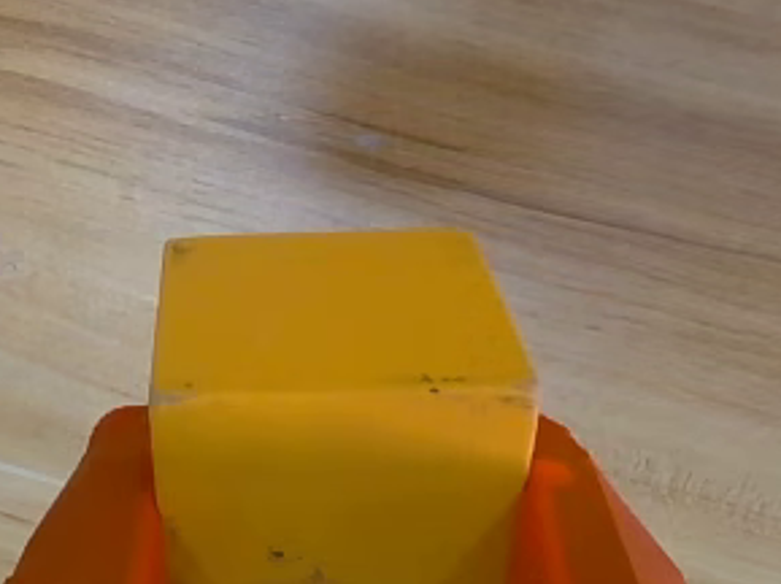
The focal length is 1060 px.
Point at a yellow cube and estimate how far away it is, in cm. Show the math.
Pixel: (341, 377)
Opposite edges: (155, 453), (531, 441)
Span in pixels = sqrt((531 - 155)**2 + (453 - 441)**2) = 376 px
Physical span ~ 4.2 cm
Depth = focal length * physical span / span in pixels = 1060 * 4.2 / 376 = 11.8 cm
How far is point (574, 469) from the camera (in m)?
0.123
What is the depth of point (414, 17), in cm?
20.0
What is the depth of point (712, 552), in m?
0.242
